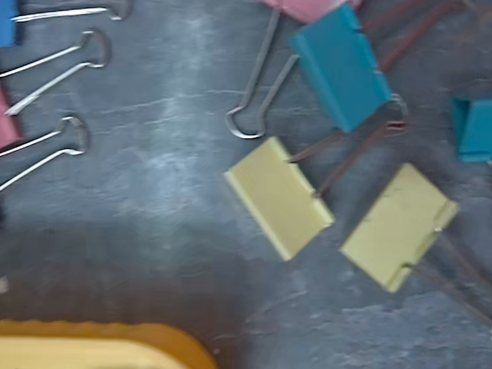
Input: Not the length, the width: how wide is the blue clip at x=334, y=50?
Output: It measures about 3.5 centimeters.
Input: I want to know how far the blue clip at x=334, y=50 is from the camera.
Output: 21.9 centimeters from the camera.
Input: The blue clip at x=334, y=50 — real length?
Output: 5.2 centimeters, roughly.
